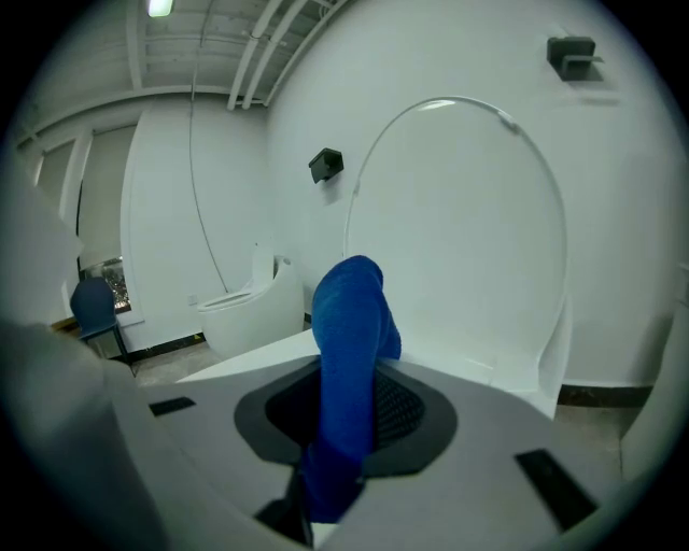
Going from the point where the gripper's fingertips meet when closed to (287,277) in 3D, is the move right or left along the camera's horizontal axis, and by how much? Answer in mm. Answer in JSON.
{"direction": "left", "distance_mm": 355}

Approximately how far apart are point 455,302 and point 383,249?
0.486ft

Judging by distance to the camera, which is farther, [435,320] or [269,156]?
[269,156]

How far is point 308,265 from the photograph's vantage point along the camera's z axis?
1222 millimetres

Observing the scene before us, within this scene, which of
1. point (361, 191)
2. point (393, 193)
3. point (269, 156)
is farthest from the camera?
point (269, 156)

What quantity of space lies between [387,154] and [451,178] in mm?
145

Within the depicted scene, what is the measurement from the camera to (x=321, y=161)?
709 mm

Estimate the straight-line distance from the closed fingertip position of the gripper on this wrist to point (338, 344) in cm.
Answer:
2.3

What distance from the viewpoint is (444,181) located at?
19.4 centimetres

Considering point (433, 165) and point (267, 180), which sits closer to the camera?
point (433, 165)

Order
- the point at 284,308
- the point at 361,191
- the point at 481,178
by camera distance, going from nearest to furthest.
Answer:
the point at 481,178 < the point at 361,191 < the point at 284,308

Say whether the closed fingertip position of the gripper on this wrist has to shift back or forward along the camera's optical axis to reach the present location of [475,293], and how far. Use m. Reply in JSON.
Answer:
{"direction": "forward", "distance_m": 0.073}

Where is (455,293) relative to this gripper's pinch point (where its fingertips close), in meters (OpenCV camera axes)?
(0.154, -0.030, 0.091)

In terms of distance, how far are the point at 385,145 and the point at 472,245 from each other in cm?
25.0

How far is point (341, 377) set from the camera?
8.1cm

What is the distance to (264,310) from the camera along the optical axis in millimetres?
806

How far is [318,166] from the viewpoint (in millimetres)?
736

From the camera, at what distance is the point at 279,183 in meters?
1.347

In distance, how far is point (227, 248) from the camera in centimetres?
132.3

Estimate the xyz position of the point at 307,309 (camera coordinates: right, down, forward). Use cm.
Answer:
(-36.2, 29.2, 138.6)

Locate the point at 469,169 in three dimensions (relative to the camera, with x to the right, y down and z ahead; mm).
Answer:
(161, -142, 162)

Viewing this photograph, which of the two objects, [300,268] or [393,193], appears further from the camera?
[300,268]

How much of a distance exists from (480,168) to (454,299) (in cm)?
18.0

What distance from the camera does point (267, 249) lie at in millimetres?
942

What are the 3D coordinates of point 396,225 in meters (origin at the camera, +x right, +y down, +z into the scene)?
(0.082, -0.087, 0.262)

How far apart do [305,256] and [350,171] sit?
28.38 inches

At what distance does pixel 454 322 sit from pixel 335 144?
975 millimetres
